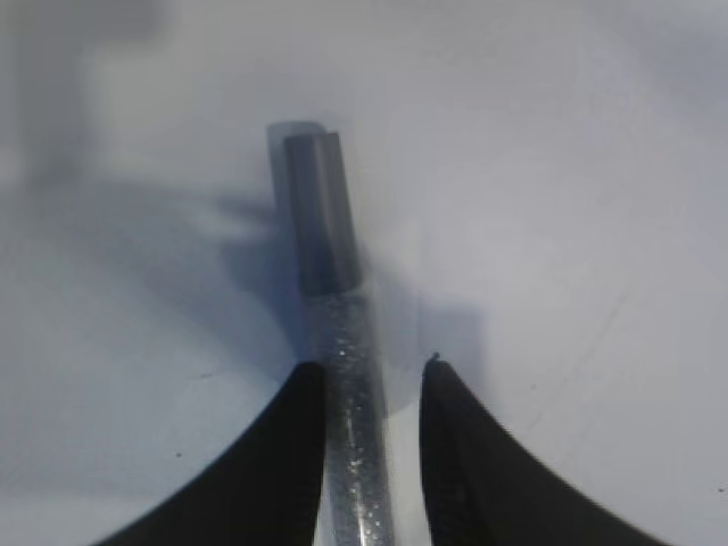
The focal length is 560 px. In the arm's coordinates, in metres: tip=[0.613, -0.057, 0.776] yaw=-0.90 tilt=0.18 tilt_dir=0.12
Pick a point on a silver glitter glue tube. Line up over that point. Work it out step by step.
Silver glitter glue tube: pixel (332, 287)
Where the gripper would land: (372, 390)
Gap right in the image ~ -0.009 m
Gap up in the image ~ 0.025 m
Image right, in the arm's axes = (cos(yaw), sin(yaw)) = (cos(-0.90), sin(-0.90)) = (0.622, -0.783)
Image up, in the arm's axes = (-sin(yaw), cos(yaw)) = (0.783, 0.622)
Move = gap right * image right + gap up * image up = -0.009 * (0.622, -0.783) + 0.025 * (0.783, 0.622) = (0.014, 0.023) m
Target = tip + move = (0.613, -0.057) + (0.014, 0.023) = (0.627, -0.034) m
Distance to move = sqrt(0.014**2 + 0.023**2) = 0.027 m
Lined up before the move (within 0.02 m)? 0.027 >= 0.02, so no
